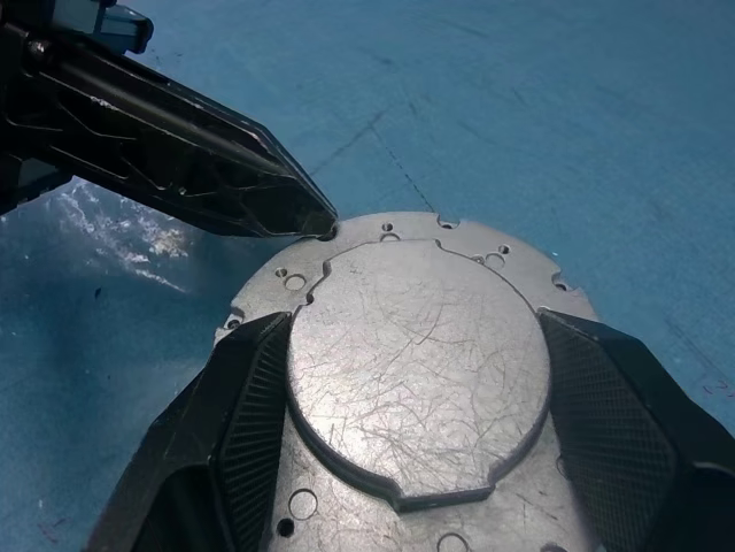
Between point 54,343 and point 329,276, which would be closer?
point 329,276

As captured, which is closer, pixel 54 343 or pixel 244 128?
pixel 244 128

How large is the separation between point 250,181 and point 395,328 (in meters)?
0.050

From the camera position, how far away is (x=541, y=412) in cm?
8.9

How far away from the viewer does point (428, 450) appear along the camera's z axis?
8.3 centimetres

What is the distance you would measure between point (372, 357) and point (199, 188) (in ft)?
0.191

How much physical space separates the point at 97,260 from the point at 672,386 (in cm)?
17.5

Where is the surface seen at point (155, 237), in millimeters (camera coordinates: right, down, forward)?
(-79, -15, 173)

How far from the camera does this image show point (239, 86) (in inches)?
8.97

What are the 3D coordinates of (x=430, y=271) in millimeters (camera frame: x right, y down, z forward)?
(16, -1, 109)

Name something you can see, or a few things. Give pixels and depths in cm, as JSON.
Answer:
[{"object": "motor housing", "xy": [414, 368], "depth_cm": 9.4}]

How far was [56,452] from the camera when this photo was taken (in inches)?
4.80

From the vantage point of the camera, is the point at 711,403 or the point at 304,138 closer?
the point at 711,403

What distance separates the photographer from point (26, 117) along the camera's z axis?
0.317 feet

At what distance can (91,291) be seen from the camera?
6.16 inches

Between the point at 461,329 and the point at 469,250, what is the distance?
0.029m

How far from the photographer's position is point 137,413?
0.130m

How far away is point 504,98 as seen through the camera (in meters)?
0.234
